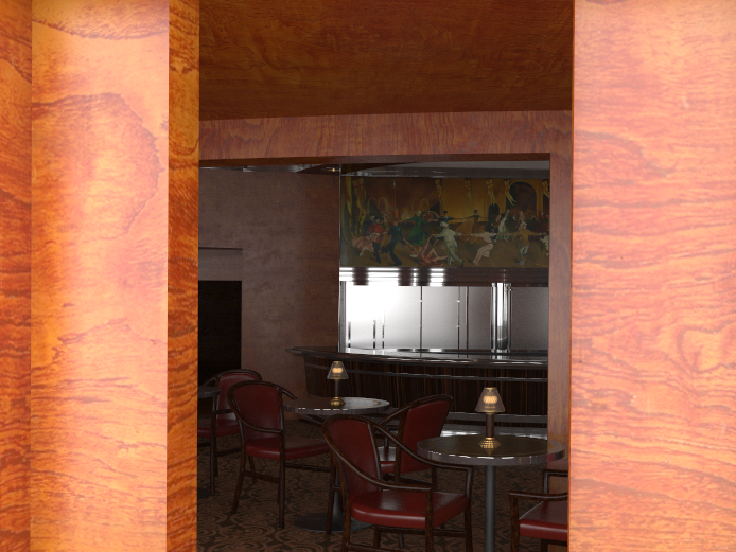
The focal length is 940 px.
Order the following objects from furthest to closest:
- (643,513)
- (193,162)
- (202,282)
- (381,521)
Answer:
(202,282), (381,521), (193,162), (643,513)

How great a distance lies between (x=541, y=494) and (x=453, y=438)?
64 centimetres

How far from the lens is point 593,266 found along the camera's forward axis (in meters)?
1.98

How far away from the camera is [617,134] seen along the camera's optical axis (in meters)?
1.98

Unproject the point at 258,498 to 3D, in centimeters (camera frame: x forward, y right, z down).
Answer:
(634, -73, 150)

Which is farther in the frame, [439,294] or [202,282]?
[202,282]

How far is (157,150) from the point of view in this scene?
2.19 m

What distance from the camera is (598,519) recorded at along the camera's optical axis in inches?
77.5

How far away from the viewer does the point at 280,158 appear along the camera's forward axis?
189 inches

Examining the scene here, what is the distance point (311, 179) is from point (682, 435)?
1201 cm

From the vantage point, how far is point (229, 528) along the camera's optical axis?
5.52 meters

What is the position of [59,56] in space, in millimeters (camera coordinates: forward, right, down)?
(2260, -713, -508)

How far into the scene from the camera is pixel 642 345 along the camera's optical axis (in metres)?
1.96

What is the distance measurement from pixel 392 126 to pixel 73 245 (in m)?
2.58

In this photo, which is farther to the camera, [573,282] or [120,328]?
[120,328]

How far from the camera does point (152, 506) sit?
2176 mm

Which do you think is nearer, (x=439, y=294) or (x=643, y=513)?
(x=643, y=513)

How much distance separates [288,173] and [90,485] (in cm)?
1163

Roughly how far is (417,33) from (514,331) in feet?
36.6

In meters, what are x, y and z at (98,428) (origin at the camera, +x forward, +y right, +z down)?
(2.21, -0.62, 0.35)

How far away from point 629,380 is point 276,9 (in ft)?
5.53

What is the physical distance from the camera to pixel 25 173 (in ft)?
7.39

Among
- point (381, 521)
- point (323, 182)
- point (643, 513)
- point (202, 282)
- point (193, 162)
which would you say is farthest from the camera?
point (202, 282)
